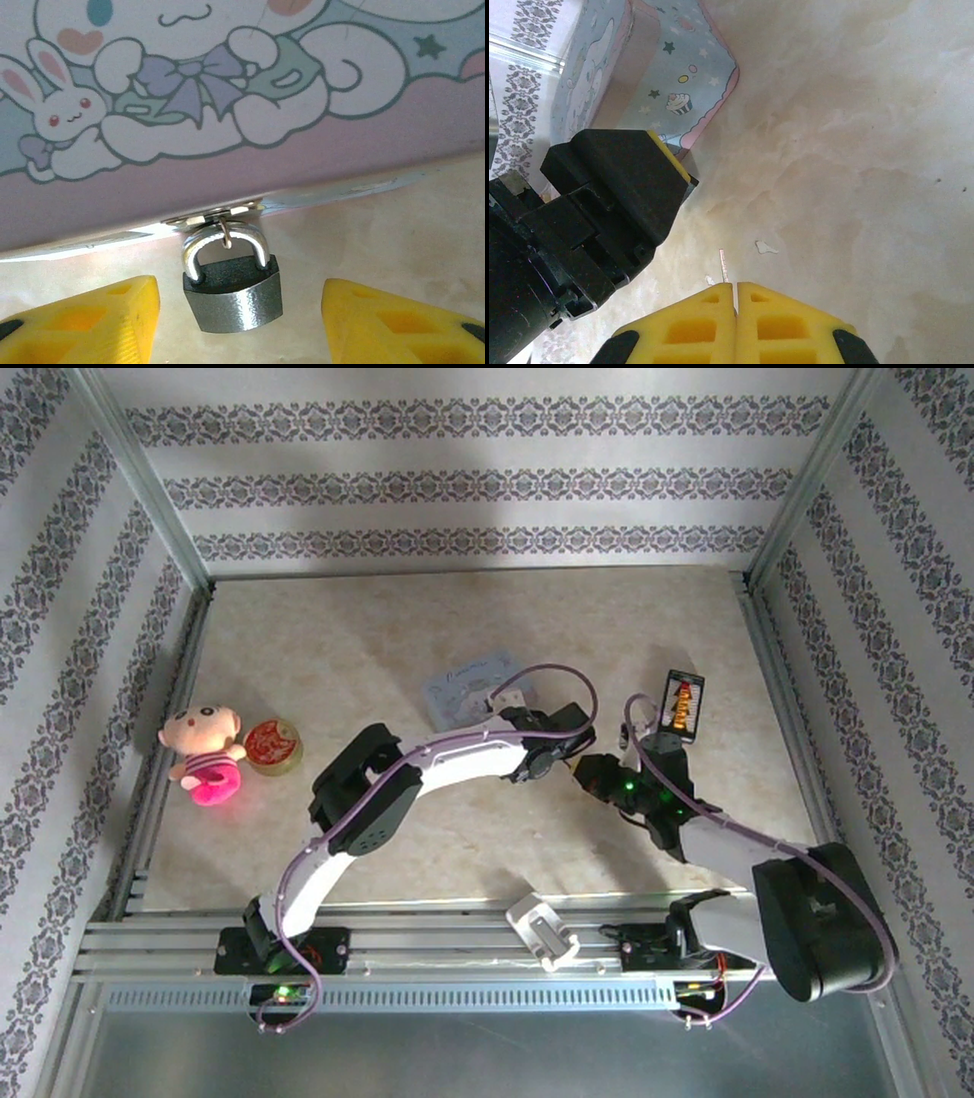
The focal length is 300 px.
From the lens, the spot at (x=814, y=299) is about 13.6 centimeters away.
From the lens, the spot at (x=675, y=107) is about 20.1 centimeters away.
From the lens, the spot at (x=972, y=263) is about 9.5 centimeters away.
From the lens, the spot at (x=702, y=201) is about 21.3 centimeters away.
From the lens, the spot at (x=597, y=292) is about 10.6 centimeters away.
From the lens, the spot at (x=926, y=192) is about 10.7 centimeters away.
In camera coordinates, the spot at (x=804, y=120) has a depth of 15.3 centimeters.
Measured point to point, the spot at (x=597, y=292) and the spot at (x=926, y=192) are 12.3 centimeters apart.
